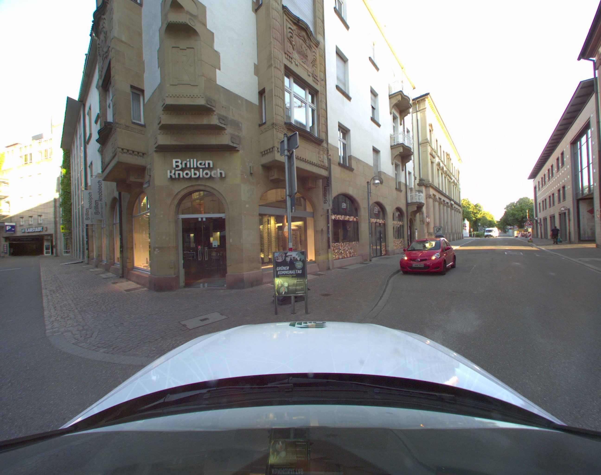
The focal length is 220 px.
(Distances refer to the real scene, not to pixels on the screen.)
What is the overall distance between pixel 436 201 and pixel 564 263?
20.2 metres

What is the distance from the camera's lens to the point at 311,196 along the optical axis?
9565 millimetres

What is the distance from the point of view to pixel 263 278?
7.47 metres

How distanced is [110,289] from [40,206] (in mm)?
41698

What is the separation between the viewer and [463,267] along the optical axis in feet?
32.9

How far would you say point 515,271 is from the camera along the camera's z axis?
8.50 metres

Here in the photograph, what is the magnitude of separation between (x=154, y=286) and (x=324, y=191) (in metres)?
7.13

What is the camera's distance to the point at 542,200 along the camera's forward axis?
36.4m

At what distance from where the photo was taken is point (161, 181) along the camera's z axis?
679 cm

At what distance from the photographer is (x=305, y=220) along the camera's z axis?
10.6 meters

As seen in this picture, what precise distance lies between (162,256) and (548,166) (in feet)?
150

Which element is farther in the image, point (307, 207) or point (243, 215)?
point (307, 207)

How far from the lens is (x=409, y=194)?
19.8 metres

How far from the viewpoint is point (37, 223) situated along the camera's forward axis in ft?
109

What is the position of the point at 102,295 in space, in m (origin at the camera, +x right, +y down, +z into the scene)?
(-5.88, 1.69, 6.54)

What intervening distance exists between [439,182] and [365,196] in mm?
24415

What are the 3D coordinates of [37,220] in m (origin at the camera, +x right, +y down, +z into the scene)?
(-39.42, -2.29, 33.18)

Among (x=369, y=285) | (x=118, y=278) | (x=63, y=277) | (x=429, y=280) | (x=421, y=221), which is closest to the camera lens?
(x=369, y=285)

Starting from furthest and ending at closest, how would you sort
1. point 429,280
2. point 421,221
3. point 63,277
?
1. point 421,221
2. point 63,277
3. point 429,280

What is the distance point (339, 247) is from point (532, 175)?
52439 mm

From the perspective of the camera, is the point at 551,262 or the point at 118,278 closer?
the point at 118,278

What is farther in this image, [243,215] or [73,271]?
[73,271]

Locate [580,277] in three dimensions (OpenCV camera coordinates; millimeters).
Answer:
(8981, 1322, 7317)
